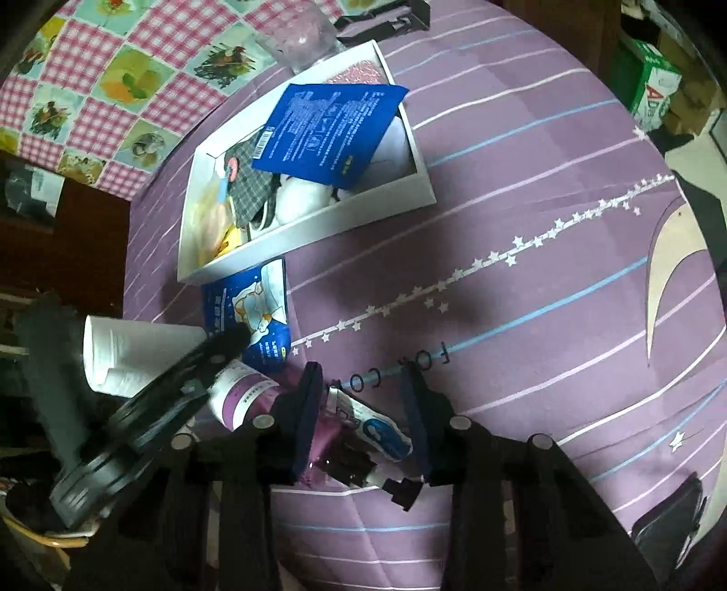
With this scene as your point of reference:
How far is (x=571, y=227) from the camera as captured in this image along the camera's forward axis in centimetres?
14.2

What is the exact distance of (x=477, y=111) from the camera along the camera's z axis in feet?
0.581

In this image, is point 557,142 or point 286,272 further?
point 286,272

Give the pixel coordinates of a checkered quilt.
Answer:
[113, 77]

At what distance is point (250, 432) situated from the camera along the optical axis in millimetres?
74

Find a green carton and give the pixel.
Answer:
[654,86]

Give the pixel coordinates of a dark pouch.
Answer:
(667, 522)

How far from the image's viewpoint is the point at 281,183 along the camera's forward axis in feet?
0.708

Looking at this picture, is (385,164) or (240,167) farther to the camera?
(240,167)

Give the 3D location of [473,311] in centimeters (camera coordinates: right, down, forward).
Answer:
(7.2, 0.7, 16.8)

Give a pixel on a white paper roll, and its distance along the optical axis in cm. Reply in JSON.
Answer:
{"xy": [135, 351], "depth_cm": 19.6}

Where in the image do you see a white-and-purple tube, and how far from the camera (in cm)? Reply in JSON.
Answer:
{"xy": [241, 394], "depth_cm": 18.0}

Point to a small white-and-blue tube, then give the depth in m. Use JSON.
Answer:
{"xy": [378, 427], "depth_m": 0.179}

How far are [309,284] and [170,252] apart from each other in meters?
0.287

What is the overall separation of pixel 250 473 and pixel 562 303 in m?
0.181

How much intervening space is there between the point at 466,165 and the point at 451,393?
161 mm

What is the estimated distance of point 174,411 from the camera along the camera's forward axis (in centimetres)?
10.2

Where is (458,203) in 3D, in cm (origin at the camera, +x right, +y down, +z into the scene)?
(6.9, -6.7, 17.9)

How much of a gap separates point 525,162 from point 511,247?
0.225 feet

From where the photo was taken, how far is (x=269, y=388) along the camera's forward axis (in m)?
0.189

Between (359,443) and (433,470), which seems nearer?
(433,470)

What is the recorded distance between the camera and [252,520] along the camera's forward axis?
0.043m

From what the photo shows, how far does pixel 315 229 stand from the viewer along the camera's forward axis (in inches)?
7.99
